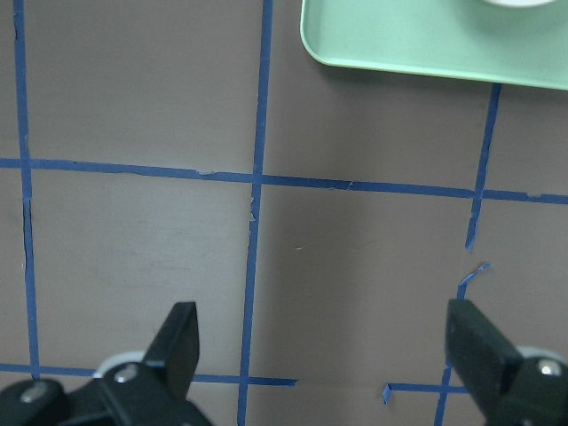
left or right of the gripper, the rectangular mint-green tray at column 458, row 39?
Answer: Right
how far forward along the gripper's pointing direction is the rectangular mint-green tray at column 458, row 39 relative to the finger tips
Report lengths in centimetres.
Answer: ~29.2 cm
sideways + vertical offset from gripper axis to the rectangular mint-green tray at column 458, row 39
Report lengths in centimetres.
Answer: Right: 14.7 cm; up: 15.3 cm
